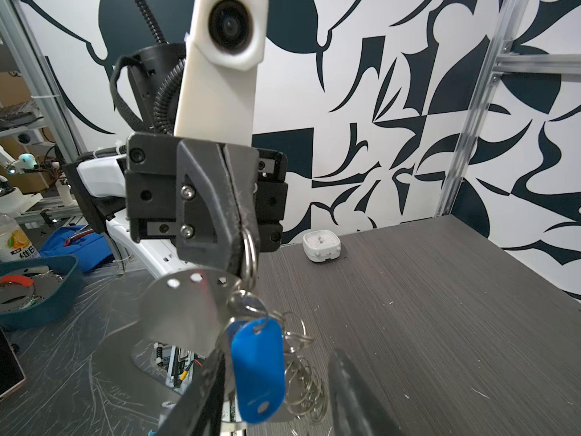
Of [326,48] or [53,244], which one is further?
[53,244]

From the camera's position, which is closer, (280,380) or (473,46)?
(280,380)

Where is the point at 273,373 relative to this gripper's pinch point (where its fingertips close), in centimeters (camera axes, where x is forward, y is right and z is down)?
(-1.3, 0.0, -0.3)

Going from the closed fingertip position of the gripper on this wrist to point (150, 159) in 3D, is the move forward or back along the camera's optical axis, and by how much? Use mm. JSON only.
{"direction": "forward", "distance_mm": 34}

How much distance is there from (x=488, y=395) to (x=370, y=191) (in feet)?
1.694

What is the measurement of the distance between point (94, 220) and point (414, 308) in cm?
65.2

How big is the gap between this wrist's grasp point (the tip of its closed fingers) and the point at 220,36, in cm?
13.9

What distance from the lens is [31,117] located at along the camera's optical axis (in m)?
0.539

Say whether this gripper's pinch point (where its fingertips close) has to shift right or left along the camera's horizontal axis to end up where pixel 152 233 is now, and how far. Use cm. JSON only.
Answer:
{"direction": "left", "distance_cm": 8.3}

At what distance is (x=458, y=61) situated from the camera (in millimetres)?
650

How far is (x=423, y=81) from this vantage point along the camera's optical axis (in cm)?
65.2

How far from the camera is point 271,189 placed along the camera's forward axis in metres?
0.169

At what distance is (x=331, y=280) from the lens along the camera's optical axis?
59.8 cm

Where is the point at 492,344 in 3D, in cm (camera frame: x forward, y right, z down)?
(46.8, 37.0, 21.9)

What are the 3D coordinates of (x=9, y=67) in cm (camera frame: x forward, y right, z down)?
(46.7, -56.8, -28.7)

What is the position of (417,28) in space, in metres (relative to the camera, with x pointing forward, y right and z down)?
(0.586, 0.290, -0.409)

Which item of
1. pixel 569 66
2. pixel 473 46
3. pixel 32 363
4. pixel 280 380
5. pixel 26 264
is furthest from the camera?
pixel 473 46

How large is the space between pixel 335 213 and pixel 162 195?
0.685 metres

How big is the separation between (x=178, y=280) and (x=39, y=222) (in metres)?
1.168

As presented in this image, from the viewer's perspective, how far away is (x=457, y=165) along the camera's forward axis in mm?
790

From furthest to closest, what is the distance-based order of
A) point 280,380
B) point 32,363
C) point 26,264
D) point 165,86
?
point 26,264, point 32,363, point 165,86, point 280,380

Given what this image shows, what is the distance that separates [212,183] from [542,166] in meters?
0.802

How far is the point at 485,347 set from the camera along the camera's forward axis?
0.463m

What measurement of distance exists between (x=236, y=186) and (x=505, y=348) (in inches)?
23.36

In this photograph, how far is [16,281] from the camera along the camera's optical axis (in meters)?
0.540

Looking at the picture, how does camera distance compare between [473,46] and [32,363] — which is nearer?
[32,363]

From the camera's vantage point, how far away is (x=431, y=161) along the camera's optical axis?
2.569 ft
